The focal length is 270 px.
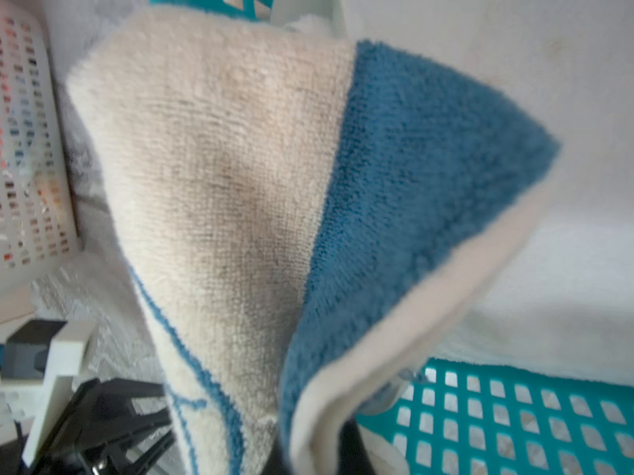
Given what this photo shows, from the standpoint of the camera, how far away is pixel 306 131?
2.58 inches

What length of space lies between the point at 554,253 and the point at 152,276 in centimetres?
16.9

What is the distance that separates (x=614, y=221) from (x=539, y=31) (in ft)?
0.28

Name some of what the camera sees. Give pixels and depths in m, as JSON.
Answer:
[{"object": "white towel", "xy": [222, 182], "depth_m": 0.068}]

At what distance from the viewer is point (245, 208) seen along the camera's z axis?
0.07 meters

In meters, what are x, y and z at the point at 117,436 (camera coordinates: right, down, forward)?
(-0.154, 0.144, 0.207)

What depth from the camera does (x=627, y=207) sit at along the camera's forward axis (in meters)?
0.11

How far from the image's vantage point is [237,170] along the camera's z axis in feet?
0.22

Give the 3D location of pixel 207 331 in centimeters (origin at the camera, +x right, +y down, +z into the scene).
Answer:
(-3.2, 2.5, 7.7)

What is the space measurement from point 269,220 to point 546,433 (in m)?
0.19

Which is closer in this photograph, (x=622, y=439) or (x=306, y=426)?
(x=306, y=426)

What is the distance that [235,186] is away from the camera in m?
0.07

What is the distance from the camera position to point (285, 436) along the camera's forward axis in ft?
0.21

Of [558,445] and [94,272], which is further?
[94,272]

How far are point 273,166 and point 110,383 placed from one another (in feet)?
0.97

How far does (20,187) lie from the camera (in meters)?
0.29

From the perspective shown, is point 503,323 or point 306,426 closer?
point 306,426

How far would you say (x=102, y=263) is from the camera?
1.154 feet
